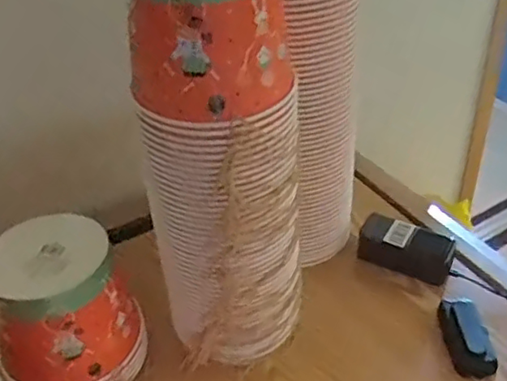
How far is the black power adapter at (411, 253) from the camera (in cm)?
83.6
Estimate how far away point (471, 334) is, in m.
0.737
